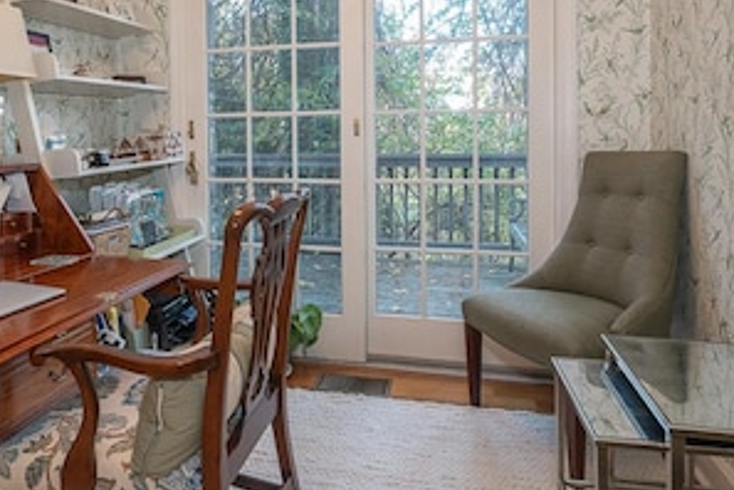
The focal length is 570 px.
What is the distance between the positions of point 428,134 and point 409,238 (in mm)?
529

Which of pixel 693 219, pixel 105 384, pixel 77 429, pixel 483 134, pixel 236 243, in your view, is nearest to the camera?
pixel 236 243

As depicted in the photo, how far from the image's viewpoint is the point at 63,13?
2183 millimetres

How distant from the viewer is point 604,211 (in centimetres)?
248

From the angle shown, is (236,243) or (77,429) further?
(77,429)

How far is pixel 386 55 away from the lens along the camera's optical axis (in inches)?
108

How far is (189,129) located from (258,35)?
63cm

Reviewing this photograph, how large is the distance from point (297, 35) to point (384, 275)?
4.28ft

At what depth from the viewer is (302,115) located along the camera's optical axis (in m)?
2.84

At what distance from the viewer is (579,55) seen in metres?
2.57

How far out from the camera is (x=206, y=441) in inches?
48.3

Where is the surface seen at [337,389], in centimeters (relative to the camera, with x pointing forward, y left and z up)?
(276, 17, -62)

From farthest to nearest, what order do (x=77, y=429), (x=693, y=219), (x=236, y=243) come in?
(x=693, y=219) → (x=77, y=429) → (x=236, y=243)

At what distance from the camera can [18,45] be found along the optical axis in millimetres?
1803

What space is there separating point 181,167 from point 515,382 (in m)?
1.98

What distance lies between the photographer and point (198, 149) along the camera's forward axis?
2.93 metres

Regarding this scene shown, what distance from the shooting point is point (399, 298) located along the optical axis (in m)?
3.00

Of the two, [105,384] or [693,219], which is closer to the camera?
[105,384]

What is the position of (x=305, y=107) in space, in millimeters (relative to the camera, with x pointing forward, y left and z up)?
(2840, 337, 730)

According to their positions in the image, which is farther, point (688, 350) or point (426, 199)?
point (426, 199)

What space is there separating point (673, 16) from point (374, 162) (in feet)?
4.58

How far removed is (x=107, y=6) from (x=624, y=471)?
3.00 m

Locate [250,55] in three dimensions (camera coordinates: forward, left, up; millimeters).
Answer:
(2816, 626, 1011)
